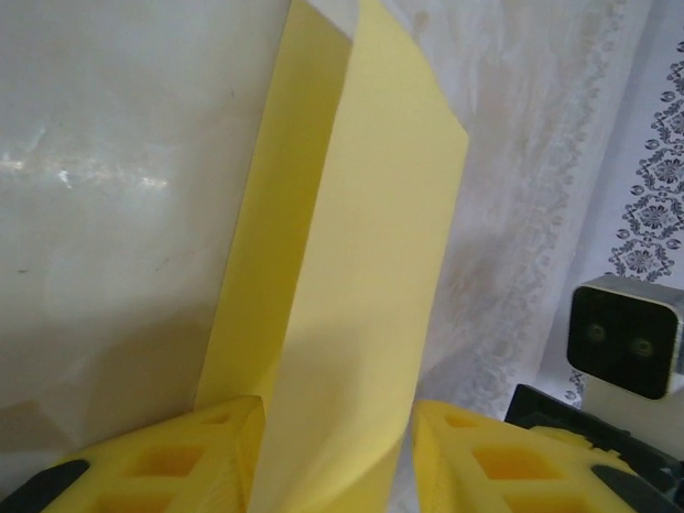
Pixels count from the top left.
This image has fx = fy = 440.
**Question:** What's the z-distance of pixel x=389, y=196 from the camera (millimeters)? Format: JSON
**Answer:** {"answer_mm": 111}

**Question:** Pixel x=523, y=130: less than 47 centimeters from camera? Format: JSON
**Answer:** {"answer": true}

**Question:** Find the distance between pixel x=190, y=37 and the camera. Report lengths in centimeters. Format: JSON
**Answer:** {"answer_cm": 6.4}

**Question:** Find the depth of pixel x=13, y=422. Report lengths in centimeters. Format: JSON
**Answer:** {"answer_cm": 5.8}

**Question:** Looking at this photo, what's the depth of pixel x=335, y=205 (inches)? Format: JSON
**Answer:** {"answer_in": 3.7}

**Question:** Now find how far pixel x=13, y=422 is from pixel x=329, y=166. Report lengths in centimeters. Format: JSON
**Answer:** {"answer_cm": 6.6}

